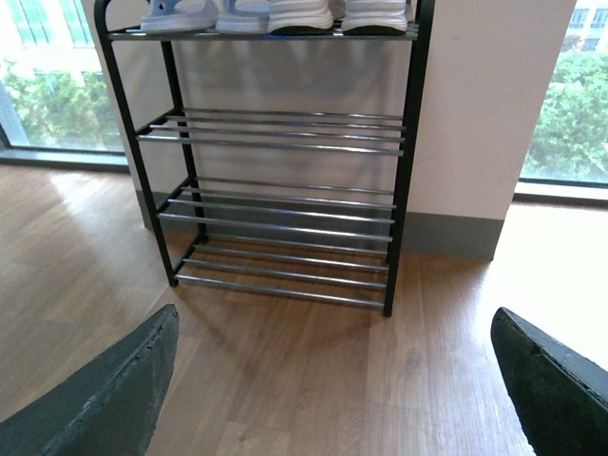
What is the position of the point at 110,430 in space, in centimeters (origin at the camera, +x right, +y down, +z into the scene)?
(-3.6, 3.7, 7.0)

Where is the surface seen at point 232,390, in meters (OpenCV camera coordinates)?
(-0.128, 0.282, 0.670)

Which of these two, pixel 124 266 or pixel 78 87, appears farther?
pixel 78 87

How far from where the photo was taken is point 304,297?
0.846 meters

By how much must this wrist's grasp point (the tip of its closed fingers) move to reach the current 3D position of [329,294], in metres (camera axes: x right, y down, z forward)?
(0.049, 0.119, 0.760)

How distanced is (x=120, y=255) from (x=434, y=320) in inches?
31.79

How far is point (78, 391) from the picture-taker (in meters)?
0.067

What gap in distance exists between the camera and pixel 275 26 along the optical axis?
0.515 m

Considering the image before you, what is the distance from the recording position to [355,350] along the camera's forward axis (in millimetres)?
733

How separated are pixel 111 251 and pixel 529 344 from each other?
110.3cm

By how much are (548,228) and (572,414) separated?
1.167 m

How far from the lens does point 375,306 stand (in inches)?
32.13

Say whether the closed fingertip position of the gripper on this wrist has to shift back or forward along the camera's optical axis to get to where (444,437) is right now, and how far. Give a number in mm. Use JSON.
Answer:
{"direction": "forward", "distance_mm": 489}

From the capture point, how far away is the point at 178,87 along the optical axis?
0.823m

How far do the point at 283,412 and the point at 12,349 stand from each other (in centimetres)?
57.7

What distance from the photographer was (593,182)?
43.42 inches

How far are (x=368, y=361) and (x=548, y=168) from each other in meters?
0.838

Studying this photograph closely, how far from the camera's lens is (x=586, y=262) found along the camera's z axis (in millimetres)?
931

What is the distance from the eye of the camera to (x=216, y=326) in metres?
0.795

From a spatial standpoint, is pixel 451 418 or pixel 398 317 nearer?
pixel 451 418

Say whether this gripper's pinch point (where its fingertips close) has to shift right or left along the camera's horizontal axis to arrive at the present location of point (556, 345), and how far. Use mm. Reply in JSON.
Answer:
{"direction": "right", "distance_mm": 46}

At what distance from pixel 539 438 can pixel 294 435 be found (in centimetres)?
59.3

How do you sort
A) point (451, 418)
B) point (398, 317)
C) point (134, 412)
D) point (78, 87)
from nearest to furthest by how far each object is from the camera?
1. point (134, 412)
2. point (451, 418)
3. point (398, 317)
4. point (78, 87)

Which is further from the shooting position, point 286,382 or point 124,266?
point 124,266

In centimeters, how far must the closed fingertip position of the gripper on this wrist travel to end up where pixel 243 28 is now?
56.7

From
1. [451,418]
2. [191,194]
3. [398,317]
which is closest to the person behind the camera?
[451,418]

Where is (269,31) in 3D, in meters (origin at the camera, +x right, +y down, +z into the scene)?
(-0.049, -0.283, 0.531)
